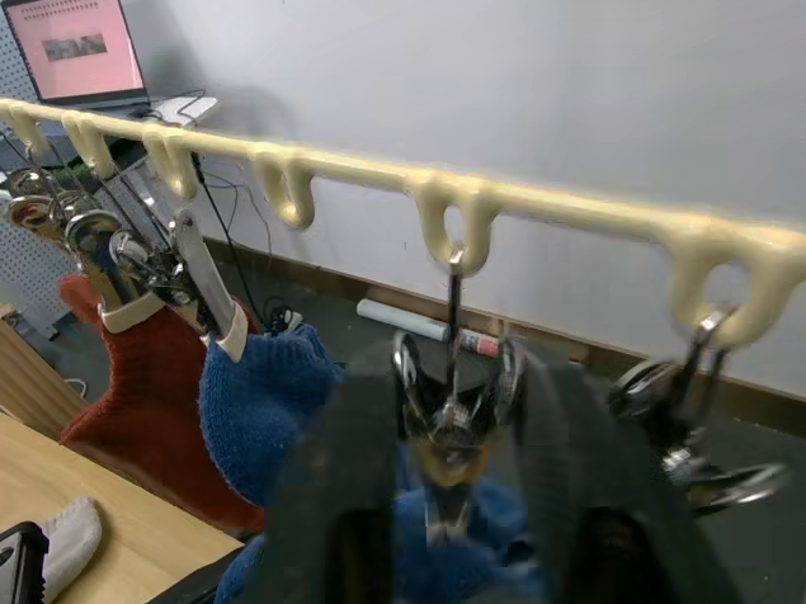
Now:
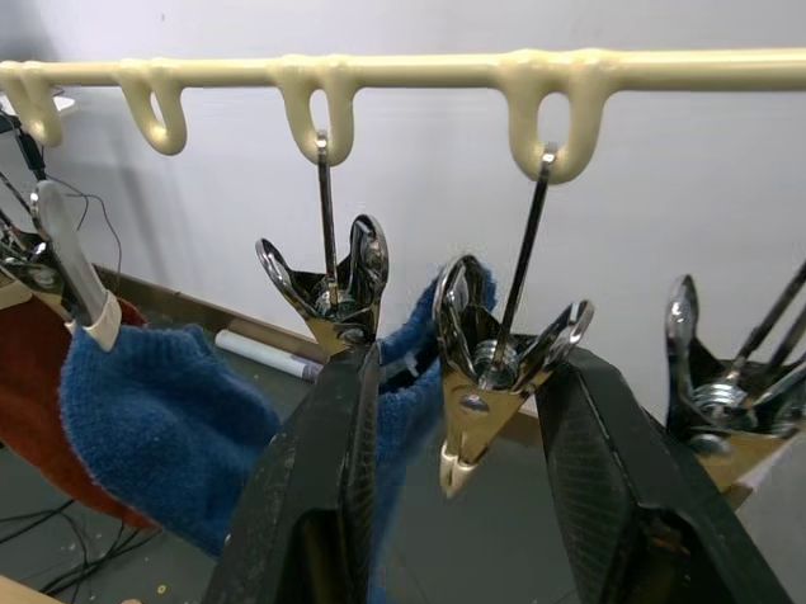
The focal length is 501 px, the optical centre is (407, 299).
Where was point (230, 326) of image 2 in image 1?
[368, 295]
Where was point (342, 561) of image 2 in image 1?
on the gripper
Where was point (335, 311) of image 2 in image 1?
moved
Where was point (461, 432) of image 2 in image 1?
moved
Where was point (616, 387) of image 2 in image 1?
on the gripper
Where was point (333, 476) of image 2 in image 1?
on the gripper
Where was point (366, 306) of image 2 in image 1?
moved
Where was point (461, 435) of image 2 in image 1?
moved
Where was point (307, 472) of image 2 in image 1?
on the gripper
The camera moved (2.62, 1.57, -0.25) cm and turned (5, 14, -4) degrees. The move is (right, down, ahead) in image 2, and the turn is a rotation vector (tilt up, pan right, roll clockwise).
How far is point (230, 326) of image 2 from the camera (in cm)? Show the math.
Match in image 1: (368, 295)
Lens distortion: small
Corrected for the turn = (368, 295) rotated by (-5, -14, 4) degrees = (238, 333)
Shift in x = 238 - 230 = 8 px, too small to triangulate
Estimated depth ~ 125.7 cm
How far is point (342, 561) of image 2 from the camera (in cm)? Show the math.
Match in image 1: it moves with the camera, so can't triangulate
Estimated depth ~ 6.3 cm
